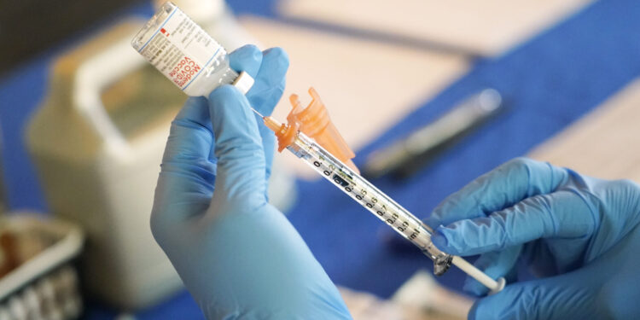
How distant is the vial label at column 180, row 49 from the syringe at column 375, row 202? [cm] around 11.0 centimetres
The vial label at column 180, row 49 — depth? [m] around 0.432 metres
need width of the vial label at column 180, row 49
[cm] around 2.5 centimetres
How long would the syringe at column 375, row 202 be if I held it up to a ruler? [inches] around 5.2 inches
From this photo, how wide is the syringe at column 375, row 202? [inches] around 0.4 inches
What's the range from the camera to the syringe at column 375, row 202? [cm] around 47.7 centimetres
